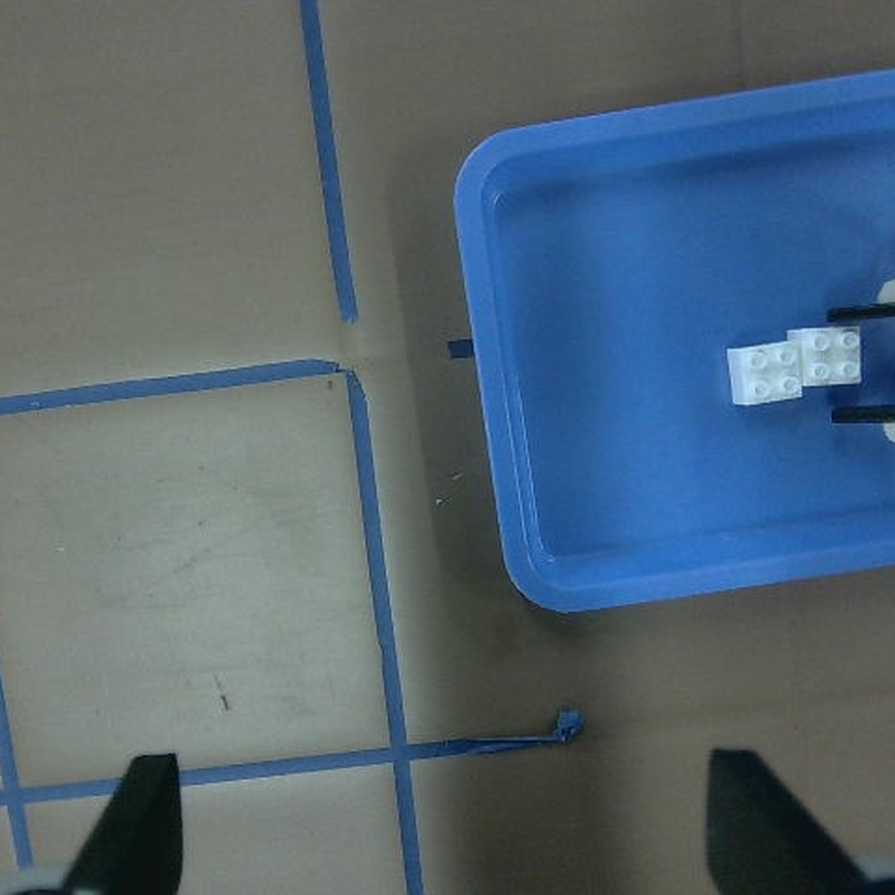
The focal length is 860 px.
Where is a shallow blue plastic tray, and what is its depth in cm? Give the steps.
Location: (634, 243)
Endpoints: (708, 99), (777, 580)
Apparent size = √((777 - 708)² + (580 - 99)²) = 486 px
True size ≈ 26.4 cm
Distance from the camera = focal length · true size / apparent size = 860 · 26.4 / 486 = 46.7 cm
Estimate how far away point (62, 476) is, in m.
0.513
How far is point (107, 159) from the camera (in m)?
0.494
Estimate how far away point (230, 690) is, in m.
0.526
